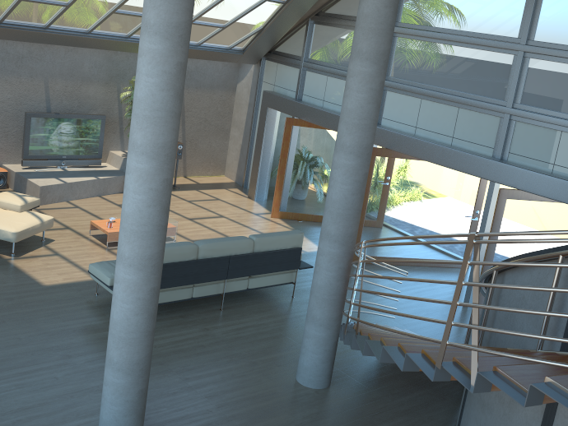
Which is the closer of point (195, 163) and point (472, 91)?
point (472, 91)

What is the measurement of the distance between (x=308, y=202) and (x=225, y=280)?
16.8 feet

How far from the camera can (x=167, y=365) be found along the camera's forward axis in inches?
308

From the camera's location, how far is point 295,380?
26.0 feet

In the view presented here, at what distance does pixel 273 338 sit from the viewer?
8871mm

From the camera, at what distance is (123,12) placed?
39.5 ft

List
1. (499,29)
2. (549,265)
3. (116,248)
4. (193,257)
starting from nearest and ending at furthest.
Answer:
(549,265) → (193,257) → (499,29) → (116,248)

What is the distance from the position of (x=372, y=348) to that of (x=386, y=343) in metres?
0.13

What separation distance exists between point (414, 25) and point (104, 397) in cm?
783

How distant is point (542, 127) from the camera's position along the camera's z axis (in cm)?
989

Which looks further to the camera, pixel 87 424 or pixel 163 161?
pixel 87 424

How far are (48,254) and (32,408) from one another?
13.4 feet

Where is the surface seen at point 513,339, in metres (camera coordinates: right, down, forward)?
(1.81, 0.99, 5.77)

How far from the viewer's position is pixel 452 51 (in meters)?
11.0

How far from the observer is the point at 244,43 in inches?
570

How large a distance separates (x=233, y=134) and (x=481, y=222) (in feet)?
24.8

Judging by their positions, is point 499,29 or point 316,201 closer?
point 499,29

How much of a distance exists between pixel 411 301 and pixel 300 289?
1670 millimetres

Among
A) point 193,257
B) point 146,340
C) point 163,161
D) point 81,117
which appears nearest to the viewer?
point 163,161

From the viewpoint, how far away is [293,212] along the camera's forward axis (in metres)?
14.2

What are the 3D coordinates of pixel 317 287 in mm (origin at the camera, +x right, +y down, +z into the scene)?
(346, 769, 7586)

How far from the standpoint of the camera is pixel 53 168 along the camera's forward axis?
1384 cm

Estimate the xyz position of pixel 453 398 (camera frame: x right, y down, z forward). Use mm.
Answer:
(1856, 2034, 8074)
